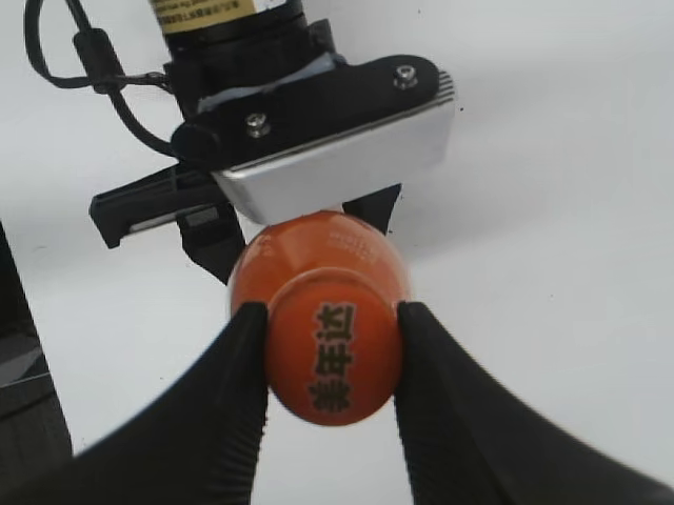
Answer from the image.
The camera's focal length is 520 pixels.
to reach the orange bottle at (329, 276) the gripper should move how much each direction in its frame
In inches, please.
0.0 inches to the left / 0.6 inches up / 0.3 inches forward

